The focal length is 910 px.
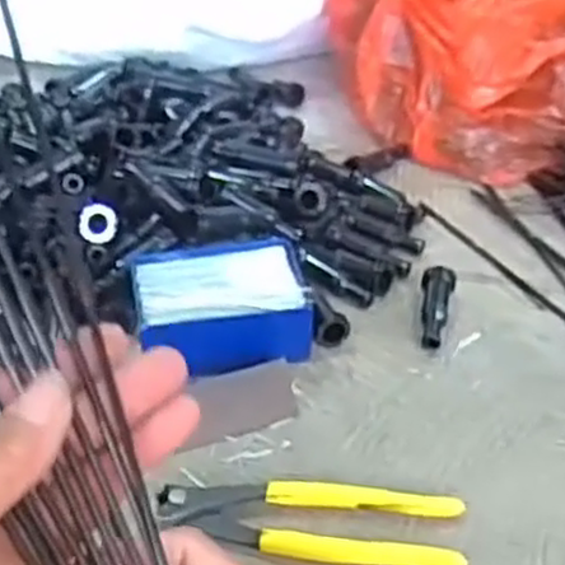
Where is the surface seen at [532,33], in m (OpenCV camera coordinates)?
(0.214, -0.212, 0.789)

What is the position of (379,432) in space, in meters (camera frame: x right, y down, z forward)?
(0.059, 0.091, 0.548)

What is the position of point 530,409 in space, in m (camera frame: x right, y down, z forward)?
(0.153, 0.079, 0.559)

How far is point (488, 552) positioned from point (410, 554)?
1.66 inches

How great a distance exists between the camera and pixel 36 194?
2.133ft

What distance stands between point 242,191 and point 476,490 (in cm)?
28.6

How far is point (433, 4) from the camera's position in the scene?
2.694 ft

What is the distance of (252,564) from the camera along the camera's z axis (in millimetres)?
457

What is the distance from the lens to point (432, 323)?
61.3 cm

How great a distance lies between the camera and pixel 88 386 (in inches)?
10.40

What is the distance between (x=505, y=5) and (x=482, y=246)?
0.687 feet

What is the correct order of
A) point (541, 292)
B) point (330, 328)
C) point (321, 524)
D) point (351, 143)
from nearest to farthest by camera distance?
point (321, 524)
point (330, 328)
point (541, 292)
point (351, 143)

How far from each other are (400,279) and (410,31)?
273mm

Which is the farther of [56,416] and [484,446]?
[484,446]

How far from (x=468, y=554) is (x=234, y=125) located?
0.432 m

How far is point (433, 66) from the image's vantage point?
810mm

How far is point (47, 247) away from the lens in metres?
0.631

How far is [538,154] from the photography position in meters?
0.800

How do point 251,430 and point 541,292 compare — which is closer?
point 251,430

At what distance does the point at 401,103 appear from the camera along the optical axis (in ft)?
2.677

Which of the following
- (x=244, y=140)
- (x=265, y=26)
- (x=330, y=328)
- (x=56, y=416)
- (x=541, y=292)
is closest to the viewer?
(x=56, y=416)

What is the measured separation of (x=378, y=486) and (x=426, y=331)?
14.3 centimetres

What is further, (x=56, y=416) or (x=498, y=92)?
(x=498, y=92)
